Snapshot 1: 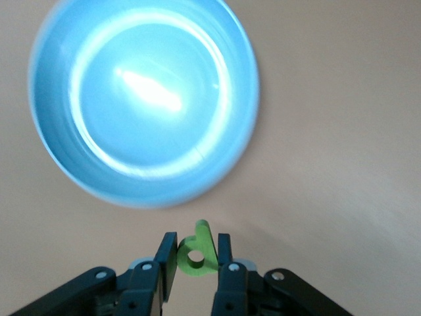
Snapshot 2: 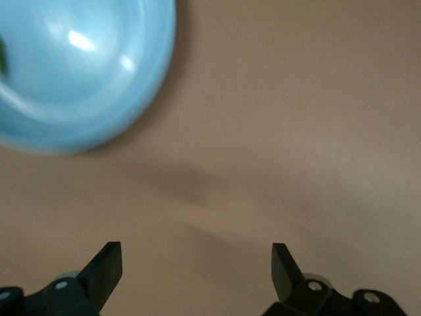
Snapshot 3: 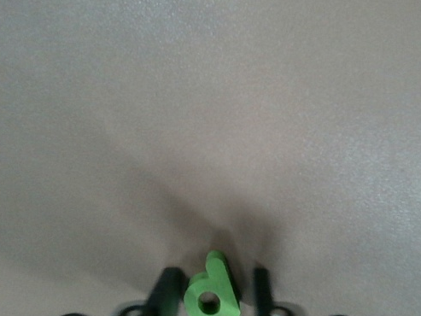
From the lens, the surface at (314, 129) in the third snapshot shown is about 0.139 m away.
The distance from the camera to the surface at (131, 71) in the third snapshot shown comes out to 0.142 m.
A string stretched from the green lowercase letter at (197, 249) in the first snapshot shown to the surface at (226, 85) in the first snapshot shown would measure 0.142 m.
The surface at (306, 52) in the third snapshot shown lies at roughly 0.135 m from the camera.
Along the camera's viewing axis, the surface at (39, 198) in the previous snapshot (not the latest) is 0.228 m out.
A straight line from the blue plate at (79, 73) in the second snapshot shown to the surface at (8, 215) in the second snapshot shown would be 0.147 m long.
